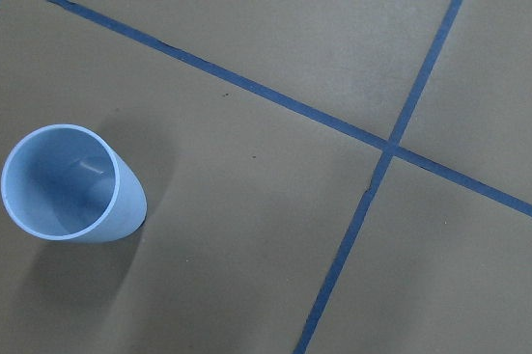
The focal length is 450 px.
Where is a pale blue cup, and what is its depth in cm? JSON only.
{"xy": [69, 188], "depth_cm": 36.8}
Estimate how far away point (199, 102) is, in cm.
41.0
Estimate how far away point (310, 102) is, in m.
0.41
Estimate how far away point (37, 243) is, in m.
0.39
